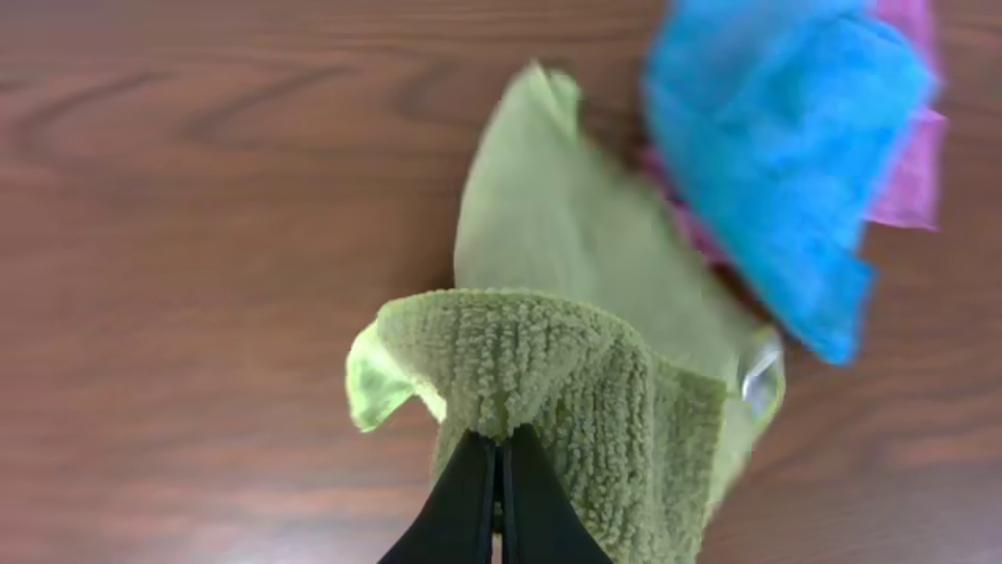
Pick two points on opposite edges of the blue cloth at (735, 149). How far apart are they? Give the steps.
Real size ≈ 15.0 cm
Edge pixels: (648, 123), (876, 191)
Apparent size = √((876 − 648)² + (191 − 123)²) = 238 px
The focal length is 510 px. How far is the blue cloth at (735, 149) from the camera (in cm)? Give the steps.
Depth = focal length × real size / apparent size = 510 × 15.0 / 238 = 32.1 cm
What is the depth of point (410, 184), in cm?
32.9
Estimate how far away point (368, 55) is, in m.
0.344
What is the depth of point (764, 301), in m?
0.307
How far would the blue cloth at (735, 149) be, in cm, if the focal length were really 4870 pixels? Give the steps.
Depth = focal length × real size / apparent size = 4870 × 15.0 / 238 = 306.9 cm
